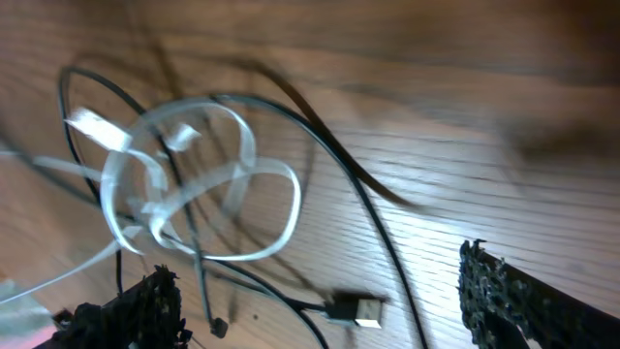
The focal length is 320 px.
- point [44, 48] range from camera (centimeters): 26.0
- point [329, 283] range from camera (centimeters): 18.1
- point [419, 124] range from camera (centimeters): 12.3
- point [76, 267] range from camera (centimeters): 43.2
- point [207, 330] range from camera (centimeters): 28.6
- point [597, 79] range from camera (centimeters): 9.2
